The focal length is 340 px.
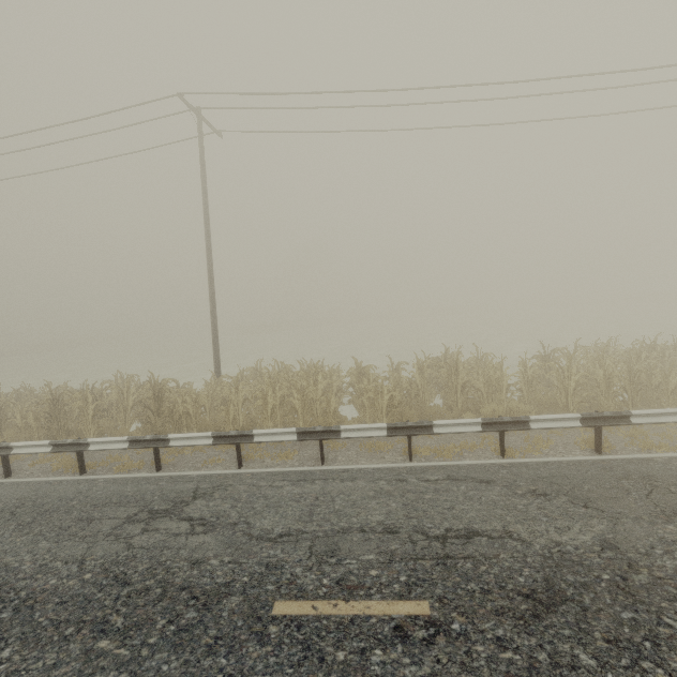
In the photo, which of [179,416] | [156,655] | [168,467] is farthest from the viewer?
[179,416]

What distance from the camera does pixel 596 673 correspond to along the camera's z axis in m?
3.03

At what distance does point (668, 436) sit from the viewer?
790cm

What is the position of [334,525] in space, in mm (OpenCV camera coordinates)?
(-58, 2933, 5368)

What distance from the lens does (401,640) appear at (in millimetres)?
3460

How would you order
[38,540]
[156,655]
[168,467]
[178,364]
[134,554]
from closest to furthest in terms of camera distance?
[156,655], [134,554], [38,540], [168,467], [178,364]

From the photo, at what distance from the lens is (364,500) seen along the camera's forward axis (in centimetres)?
602

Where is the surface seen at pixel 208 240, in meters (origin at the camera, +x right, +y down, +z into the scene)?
(-5.42, -4.06, 14.26)

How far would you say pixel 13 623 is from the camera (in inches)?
158

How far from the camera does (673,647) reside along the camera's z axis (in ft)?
10.5

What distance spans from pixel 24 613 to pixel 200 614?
7.36 ft

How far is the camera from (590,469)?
21.4ft

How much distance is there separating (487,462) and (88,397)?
1131 centimetres

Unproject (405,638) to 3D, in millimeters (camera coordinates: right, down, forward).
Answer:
(676, 3039, 3468)

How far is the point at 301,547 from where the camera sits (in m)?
4.91

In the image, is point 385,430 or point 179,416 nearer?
point 385,430

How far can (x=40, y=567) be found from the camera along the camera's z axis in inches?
194

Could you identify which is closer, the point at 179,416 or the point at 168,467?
the point at 168,467

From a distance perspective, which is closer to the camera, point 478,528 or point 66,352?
point 478,528

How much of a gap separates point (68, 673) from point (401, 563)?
145 inches

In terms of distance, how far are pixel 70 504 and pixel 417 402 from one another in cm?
887
